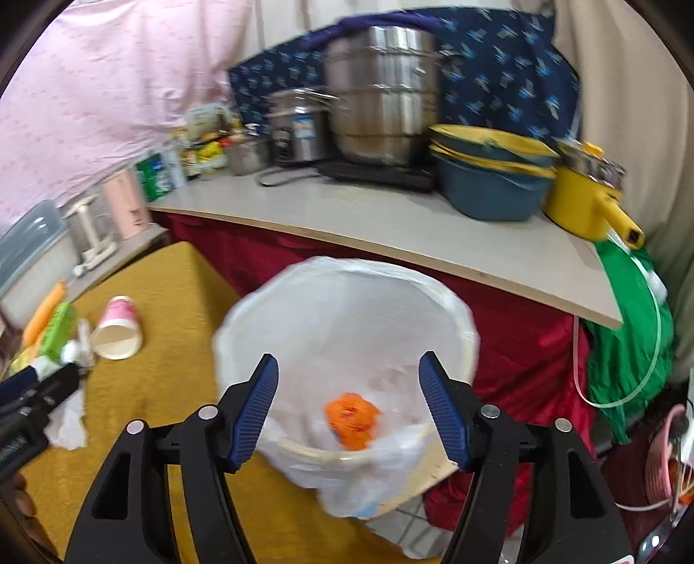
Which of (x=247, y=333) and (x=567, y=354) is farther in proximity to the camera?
(x=567, y=354)

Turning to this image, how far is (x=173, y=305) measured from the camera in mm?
345

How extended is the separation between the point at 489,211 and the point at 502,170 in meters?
0.081

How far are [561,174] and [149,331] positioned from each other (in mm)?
713

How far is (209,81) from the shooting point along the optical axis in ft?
2.784

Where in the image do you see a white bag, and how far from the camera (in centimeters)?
(347, 330), 39.5 centimeters

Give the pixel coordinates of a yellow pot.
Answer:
(590, 204)

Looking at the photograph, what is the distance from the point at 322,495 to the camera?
0.198 metres

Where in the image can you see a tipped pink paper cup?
(116, 330)

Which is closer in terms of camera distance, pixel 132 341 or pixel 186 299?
pixel 132 341

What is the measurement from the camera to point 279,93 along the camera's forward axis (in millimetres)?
618

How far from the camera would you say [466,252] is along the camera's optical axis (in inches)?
12.92

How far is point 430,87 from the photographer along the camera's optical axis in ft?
1.309

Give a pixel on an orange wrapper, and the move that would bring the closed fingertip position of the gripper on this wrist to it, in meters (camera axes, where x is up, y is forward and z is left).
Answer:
(351,419), offset (-0.148, 0.229, -0.003)

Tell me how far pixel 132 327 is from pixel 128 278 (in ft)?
0.863

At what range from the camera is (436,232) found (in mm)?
375

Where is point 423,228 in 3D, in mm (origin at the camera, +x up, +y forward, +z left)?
(95, 386, -111)

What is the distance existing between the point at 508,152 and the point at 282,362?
43.4cm

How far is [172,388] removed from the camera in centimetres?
23.0

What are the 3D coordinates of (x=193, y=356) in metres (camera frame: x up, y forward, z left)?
(-0.074, 0.266, 0.178)

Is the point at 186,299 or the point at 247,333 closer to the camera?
the point at 247,333
